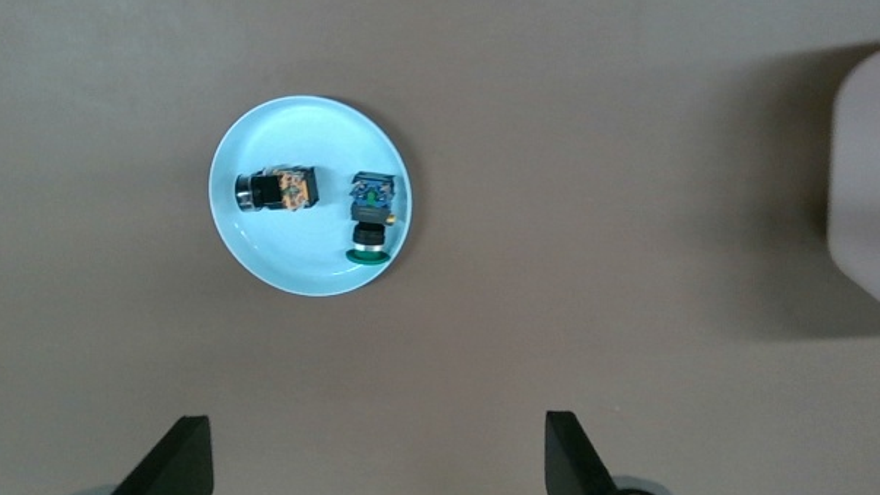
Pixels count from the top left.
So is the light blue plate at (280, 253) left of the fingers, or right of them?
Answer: left
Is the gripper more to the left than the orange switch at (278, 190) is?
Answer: no
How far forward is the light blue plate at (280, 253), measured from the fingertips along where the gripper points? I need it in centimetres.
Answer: 37.0 cm
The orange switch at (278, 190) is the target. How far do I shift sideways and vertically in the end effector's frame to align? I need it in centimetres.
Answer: left 11.2 cm, up 5.1 cm
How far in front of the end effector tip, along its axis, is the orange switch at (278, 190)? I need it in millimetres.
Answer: 335 mm
